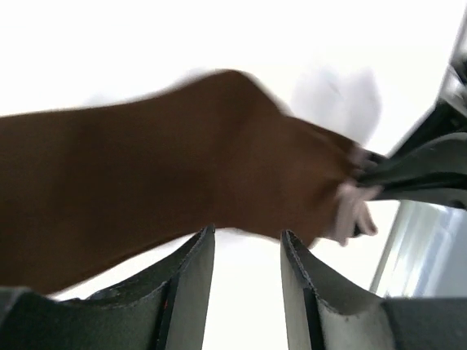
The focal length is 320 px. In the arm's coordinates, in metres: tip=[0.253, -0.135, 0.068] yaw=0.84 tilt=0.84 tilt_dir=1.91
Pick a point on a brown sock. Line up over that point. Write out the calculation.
Brown sock: pixel (103, 183)
Going straight down, the gripper lands at: (205, 211)
Gap right in the image ≈ -0.057 m
Gap up in the image ≈ 0.020 m
Image right, in the arm's axes = (cos(yaw), sin(yaw)) = (cos(0.84), sin(0.84)) = (0.667, 0.745)
Image up, in the arm's axes = (-sin(yaw), cos(yaw)) = (-0.745, 0.667)
Move = gap right × image right + gap up × image up = -0.057 × (0.667, 0.745) + 0.020 × (-0.745, 0.667) = (-0.053, -0.029) m
Target = tip + move = (0.253, -0.135) + (-0.053, -0.029) = (0.200, -0.164) m
Distance to move = √((-0.053)² + (-0.029)²) = 0.060 m
Lined up before moving (within 0.02 m)? 0.060 ≥ 0.02, so no
